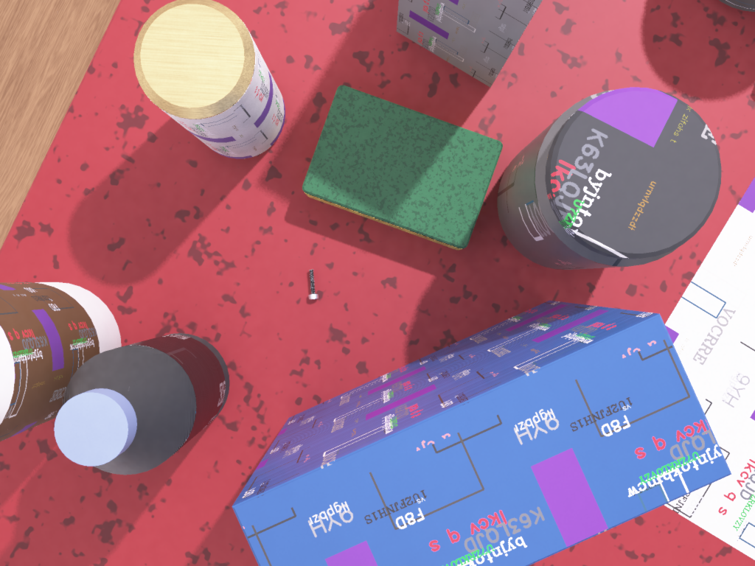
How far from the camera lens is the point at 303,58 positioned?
0.51 meters

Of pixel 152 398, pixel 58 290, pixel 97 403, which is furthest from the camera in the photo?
pixel 58 290

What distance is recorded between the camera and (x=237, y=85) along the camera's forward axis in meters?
0.38

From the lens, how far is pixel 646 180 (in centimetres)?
36.3

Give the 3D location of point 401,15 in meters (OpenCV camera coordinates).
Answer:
(0.013, -0.146, 0.475)

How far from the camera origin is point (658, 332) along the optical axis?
0.31 metres

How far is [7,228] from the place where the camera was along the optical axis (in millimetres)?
1306

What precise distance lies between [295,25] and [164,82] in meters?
0.15

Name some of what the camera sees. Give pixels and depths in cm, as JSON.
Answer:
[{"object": "can", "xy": [210, 77], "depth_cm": 37.6}, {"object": "box", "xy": [488, 449], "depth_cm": 31.0}]

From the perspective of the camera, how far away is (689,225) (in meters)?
0.36

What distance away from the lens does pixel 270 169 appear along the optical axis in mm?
510

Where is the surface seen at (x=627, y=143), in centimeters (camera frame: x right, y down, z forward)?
(10.5, -5.8, 36.3)

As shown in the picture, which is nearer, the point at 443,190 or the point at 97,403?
the point at 97,403

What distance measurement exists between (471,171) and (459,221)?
28 millimetres

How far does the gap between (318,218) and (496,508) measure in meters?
0.24

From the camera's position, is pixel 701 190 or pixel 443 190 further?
pixel 443 190

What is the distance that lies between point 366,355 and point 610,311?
0.18m

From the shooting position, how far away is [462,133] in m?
0.48
